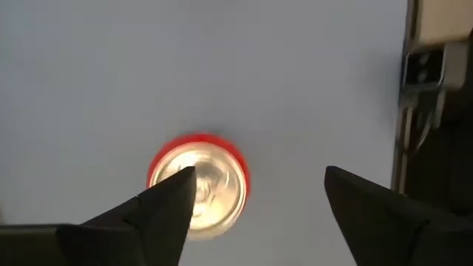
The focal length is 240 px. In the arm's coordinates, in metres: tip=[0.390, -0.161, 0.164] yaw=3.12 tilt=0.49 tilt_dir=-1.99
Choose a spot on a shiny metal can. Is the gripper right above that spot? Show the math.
Shiny metal can: at (201, 151)
Going straight down, the gripper lands at: (238, 171)
Gap right in the picture ~ -0.024 m
Gap up in the picture ~ 0.013 m
Picture right, in the arm's axes = (cos(yaw), sin(yaw)) = (cos(3.12), sin(3.12)) = (-1.000, 0.022)
Picture up, in the arm's axes = (-sin(yaw), cos(yaw)) = (-0.022, -1.000)
Move = gap right * picture right + gap up * picture up = -0.024 * (-1.000, 0.022) + 0.013 * (-0.022, -1.000) = (0.024, -0.014) m
New position = tip + move = (0.390, -0.161) + (0.024, -0.014) = (0.414, -0.175) m
Distance to move = sqrt(0.024**2 + (-0.014)**2) = 0.028 m
Lined up (within 0.02 m)? 0.028 >= 0.02, so no
